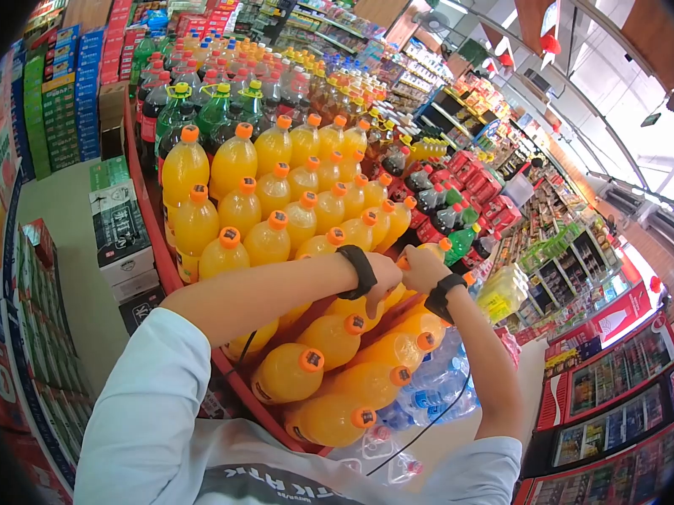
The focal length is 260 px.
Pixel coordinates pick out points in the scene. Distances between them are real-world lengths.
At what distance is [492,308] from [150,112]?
3.645 feet

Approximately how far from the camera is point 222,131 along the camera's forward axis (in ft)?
1.563

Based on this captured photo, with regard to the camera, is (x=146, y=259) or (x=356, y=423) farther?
(x=146, y=259)

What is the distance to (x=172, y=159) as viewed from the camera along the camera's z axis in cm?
35.2

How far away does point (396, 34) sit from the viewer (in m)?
2.260

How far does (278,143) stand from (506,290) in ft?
2.475

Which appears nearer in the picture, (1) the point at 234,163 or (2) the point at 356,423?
(2) the point at 356,423

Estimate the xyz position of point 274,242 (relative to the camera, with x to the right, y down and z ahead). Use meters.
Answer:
(-0.104, -0.017, 0.421)

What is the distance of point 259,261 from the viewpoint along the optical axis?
16.64 inches

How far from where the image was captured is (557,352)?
2.397 m

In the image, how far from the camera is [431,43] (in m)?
5.946

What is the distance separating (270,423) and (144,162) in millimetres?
721

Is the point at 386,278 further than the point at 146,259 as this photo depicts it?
No

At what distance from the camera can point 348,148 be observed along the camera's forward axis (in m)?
0.661

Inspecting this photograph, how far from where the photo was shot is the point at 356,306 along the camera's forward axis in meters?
0.447

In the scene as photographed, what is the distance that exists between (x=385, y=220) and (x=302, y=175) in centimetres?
22.0

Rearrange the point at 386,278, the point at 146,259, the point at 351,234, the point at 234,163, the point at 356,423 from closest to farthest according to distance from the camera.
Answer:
1. the point at 356,423
2. the point at 386,278
3. the point at 234,163
4. the point at 351,234
5. the point at 146,259

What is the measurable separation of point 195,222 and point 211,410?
1.893 feet

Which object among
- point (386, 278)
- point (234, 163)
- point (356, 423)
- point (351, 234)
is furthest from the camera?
point (351, 234)

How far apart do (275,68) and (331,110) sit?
33.5cm

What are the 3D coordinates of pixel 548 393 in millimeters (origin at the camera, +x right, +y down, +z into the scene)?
(2476, 1720, 1942)

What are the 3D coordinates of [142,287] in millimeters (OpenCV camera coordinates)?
(-661, 120, 690)

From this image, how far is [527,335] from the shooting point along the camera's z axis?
2.078 metres
